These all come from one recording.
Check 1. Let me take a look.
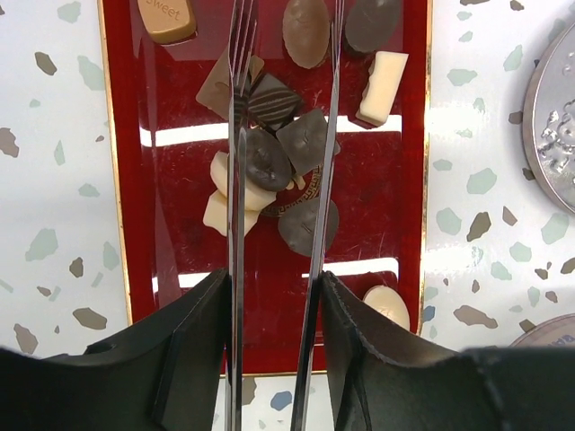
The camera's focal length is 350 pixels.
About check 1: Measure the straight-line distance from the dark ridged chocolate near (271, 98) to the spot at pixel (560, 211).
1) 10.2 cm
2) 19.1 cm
2
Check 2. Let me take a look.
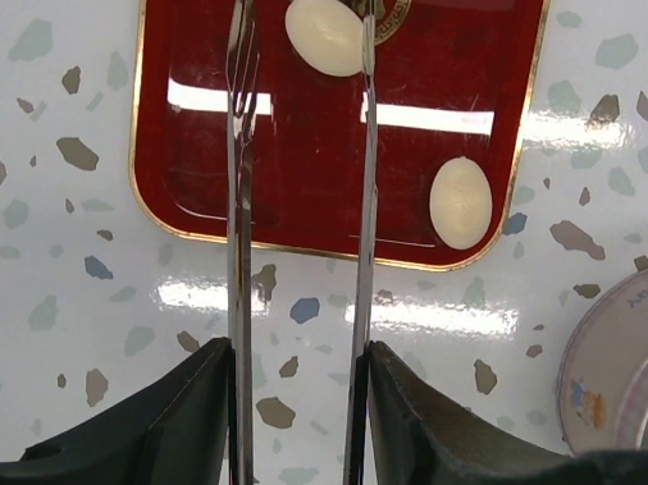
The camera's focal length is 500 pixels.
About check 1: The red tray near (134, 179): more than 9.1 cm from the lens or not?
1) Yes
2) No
1
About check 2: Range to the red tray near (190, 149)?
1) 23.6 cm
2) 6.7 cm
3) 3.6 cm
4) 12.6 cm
1
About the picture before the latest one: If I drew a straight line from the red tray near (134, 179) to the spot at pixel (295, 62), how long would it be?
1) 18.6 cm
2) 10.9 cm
2
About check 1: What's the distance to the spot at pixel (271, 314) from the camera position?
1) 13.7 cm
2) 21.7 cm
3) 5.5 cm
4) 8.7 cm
2
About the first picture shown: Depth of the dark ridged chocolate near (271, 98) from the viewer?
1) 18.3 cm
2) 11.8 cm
1
